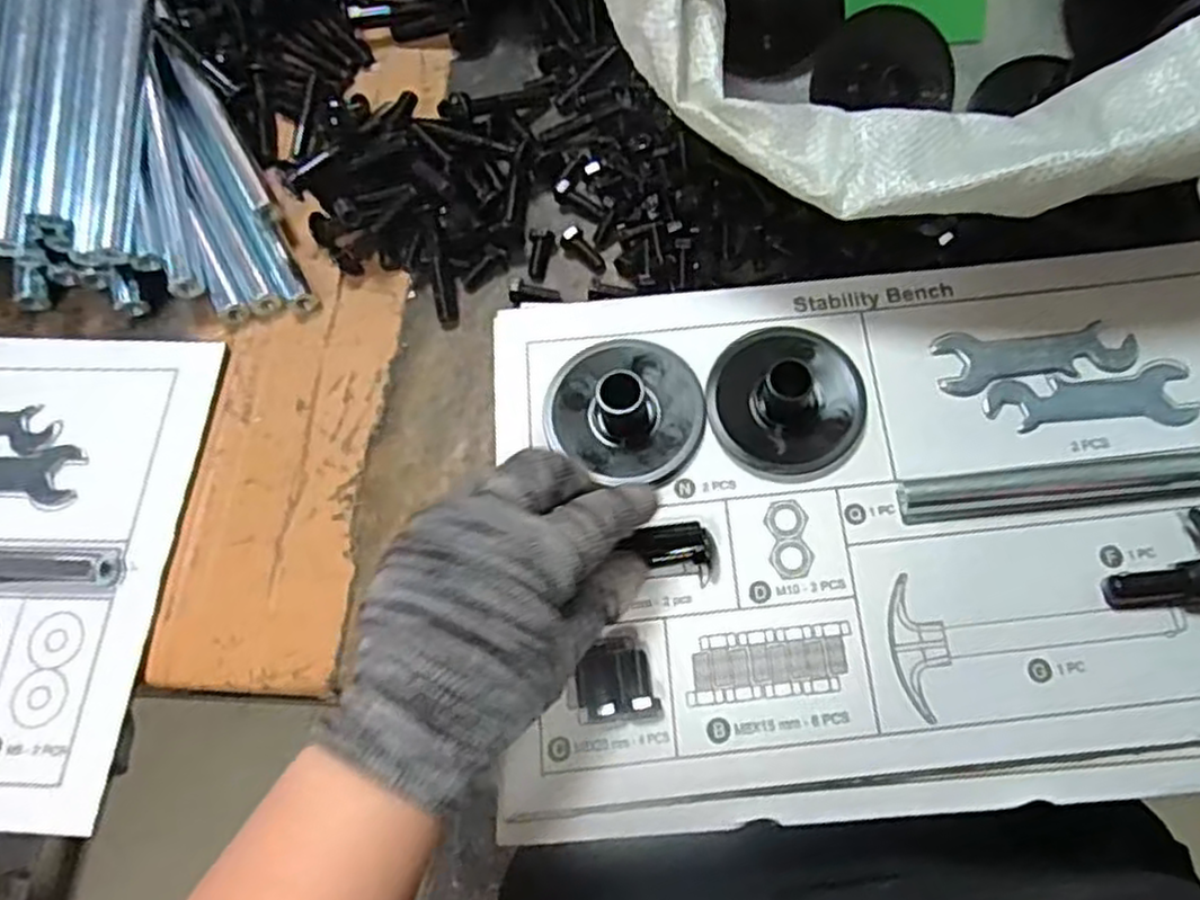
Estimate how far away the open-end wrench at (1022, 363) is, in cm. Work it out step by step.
Edge pixels: (933, 355), (1136, 338)
Real span across the view ≈ 9.4 cm
Span in pixels = √((1136 − 933)² + (355 − 338)²) = 204 px
Focal length ≈ 840 px
Depth = focal length × real span / span in pixels = 840 × 9.4 / 204 = 38.7 cm
